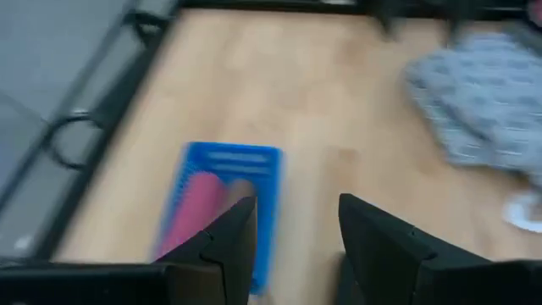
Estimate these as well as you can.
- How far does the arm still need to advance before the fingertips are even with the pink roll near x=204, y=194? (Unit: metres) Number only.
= 0.164
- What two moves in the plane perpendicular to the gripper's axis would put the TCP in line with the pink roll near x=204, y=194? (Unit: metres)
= 0.084 left, 0.083 down
